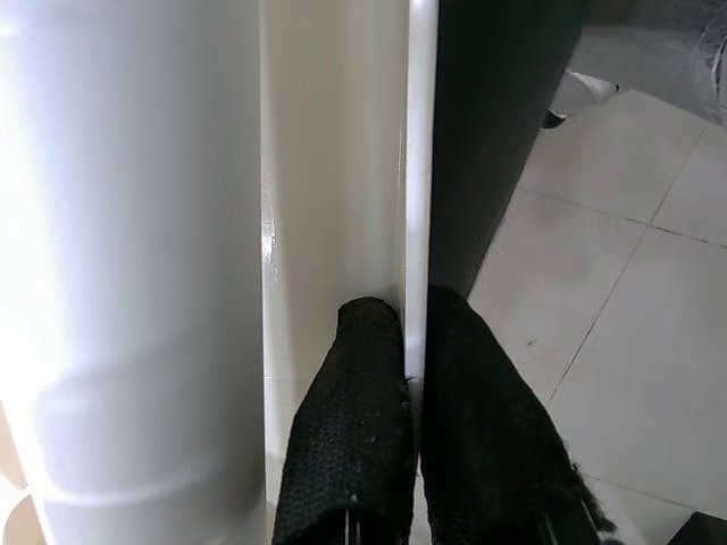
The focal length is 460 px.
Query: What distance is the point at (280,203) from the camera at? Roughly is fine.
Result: 11cm or so.
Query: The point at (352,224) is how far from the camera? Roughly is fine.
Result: Roughly 11cm.
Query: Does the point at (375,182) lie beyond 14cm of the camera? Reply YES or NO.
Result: NO
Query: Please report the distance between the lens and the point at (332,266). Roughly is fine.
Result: 12cm or so.
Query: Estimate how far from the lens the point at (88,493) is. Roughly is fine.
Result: The point at (88,493) sits about 7cm away.
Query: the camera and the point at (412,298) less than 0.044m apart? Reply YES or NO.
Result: NO
